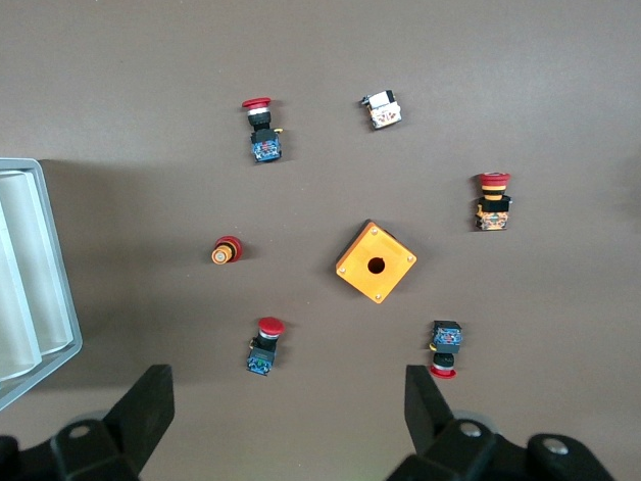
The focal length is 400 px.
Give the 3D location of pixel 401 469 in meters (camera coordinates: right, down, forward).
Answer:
(0.017, 0.049, 0.084)

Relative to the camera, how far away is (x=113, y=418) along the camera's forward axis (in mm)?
115

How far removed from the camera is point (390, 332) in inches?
23.06

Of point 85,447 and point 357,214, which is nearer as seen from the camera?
point 85,447

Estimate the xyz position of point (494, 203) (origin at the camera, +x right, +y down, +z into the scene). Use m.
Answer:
(0.229, -0.048, 0.518)

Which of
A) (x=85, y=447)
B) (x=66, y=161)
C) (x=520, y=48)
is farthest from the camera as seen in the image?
(x=66, y=161)

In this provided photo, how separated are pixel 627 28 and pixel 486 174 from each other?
0.805 ft

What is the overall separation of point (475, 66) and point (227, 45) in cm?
32.2

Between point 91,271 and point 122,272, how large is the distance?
0.155 ft

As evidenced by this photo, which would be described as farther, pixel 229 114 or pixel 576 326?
pixel 576 326

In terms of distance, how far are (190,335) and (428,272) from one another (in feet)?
1.20

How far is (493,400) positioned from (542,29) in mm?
527

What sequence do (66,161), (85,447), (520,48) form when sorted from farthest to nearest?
1. (66,161)
2. (520,48)
3. (85,447)

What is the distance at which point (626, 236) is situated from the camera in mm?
549

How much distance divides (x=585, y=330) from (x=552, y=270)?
0.11m

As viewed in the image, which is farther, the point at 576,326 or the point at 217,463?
the point at 217,463

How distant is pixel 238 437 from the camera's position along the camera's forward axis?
0.63 metres

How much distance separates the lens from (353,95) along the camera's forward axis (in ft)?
1.70

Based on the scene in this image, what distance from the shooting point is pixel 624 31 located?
49.7cm

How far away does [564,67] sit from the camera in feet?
1.66

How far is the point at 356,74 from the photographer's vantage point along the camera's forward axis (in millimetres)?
514

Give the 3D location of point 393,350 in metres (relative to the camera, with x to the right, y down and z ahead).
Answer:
(0.110, 0.165, 0.592)

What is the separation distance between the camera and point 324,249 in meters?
0.56
